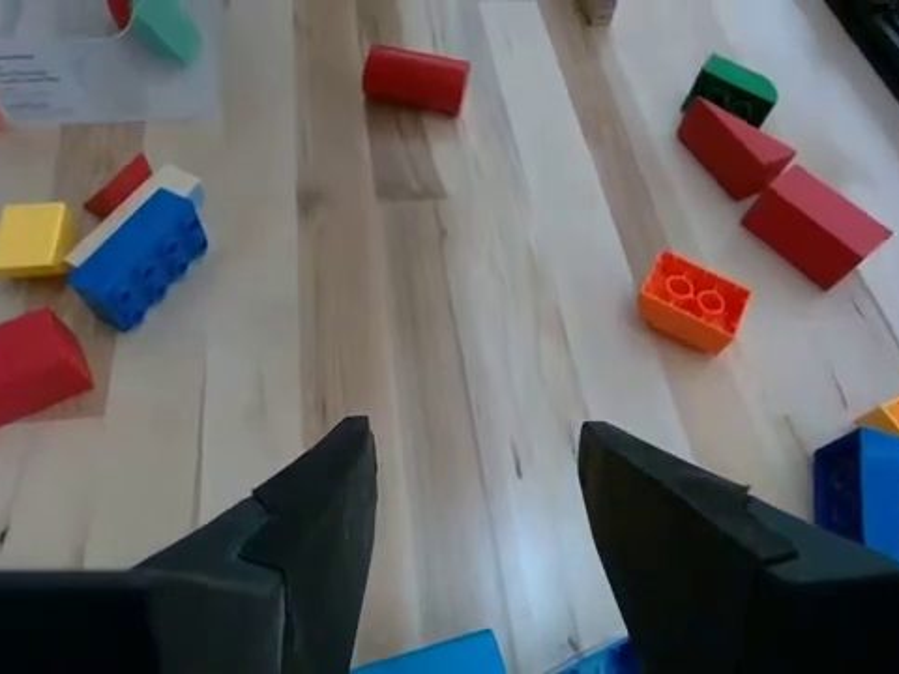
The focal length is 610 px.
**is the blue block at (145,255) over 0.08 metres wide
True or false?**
false

